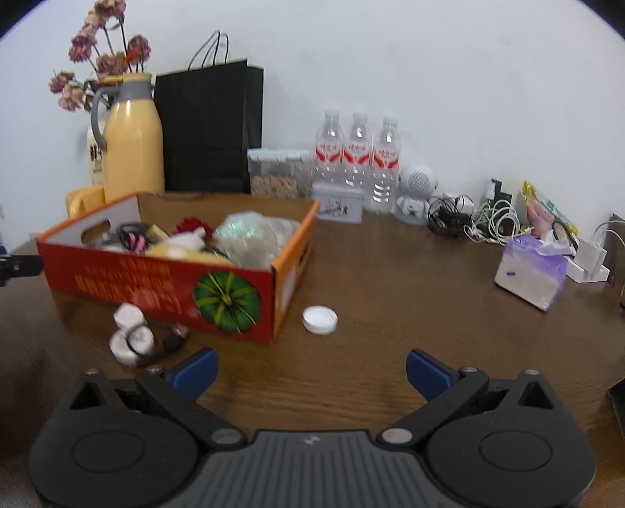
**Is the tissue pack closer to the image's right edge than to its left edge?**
yes

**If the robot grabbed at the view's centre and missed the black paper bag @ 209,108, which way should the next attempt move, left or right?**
left

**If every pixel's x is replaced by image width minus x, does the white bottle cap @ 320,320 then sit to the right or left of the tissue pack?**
right

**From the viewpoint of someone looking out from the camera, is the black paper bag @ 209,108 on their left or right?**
left

